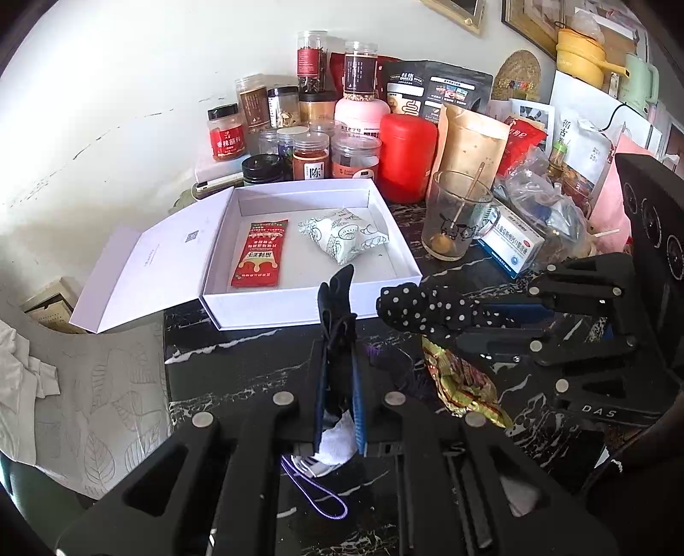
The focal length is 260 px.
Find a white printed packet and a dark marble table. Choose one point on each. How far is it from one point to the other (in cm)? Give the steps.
White printed packet: pixel (344, 234), depth ~ 32.0 cm
Dark marble table: pixel (240, 372), depth ~ 24.5 cm
Gap in the image plane ~ 18.6 cm
Depth gap = 32.0 - 24.5 = 7.5 cm
Straight-line distance = sqrt(gap in the image plane**2 + depth gap**2) = sqrt(18.6**2 + 7.5**2) = 20.1 cm
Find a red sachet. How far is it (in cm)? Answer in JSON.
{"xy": [260, 255], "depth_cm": 34.4}
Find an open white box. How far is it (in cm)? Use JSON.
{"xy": [299, 308], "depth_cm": 26.8}
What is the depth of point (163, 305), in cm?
23.7
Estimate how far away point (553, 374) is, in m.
0.089
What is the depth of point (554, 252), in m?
0.319
